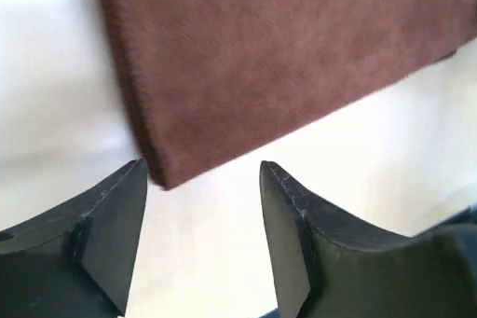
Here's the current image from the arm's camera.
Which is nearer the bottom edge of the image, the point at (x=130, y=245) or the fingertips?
the point at (x=130, y=245)
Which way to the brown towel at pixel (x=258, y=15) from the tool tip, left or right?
right
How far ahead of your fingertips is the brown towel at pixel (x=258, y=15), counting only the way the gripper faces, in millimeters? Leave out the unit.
101
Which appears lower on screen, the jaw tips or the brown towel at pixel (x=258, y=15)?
the jaw tips
